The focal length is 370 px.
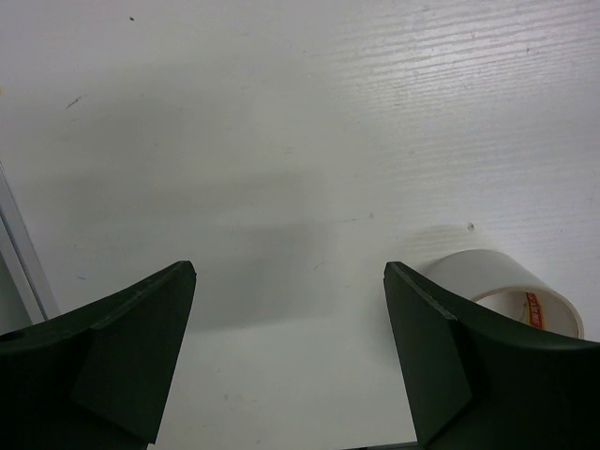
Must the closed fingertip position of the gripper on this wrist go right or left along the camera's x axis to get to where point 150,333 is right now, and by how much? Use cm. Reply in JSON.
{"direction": "left", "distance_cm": 4.0}

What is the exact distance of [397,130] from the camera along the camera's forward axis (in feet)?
0.651

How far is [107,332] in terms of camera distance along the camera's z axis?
0.282 feet

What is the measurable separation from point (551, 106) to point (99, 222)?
0.858 feet

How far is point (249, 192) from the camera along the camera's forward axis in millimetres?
209

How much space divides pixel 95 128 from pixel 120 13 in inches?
2.34

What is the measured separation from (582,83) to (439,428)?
0.197 metres

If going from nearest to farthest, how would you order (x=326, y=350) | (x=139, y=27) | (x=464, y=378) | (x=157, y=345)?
(x=464, y=378) < (x=157, y=345) < (x=139, y=27) < (x=326, y=350)

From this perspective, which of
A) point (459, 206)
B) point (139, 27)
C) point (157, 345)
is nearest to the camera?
point (157, 345)

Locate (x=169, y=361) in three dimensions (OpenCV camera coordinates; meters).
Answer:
(-0.046, 0.045, 0.124)

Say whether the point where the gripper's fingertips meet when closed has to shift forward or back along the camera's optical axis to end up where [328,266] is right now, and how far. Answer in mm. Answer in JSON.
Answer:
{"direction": "forward", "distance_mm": 75}

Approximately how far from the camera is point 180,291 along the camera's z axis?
0.448 ft

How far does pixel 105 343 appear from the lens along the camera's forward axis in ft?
0.280

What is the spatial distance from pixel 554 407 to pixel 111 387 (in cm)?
9.1

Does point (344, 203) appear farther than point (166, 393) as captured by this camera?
Yes

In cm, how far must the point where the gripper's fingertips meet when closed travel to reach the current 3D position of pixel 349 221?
7.7

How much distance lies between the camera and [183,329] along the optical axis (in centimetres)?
13.9

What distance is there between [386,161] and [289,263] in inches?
3.26

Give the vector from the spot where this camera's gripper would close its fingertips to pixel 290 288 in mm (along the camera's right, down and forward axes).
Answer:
(-2, 20, 80)

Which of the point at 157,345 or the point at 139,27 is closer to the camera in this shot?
the point at 157,345

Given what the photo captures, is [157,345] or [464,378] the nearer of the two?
[464,378]

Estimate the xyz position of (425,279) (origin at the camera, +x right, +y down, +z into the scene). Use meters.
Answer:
(0.040, 0.016, 0.119)

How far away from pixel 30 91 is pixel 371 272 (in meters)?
0.213

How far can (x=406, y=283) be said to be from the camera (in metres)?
0.120

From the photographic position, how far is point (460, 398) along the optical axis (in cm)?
7.9

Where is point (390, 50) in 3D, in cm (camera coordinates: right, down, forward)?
(4.5, -9.2, 18.5)

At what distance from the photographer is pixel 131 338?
3.86 inches
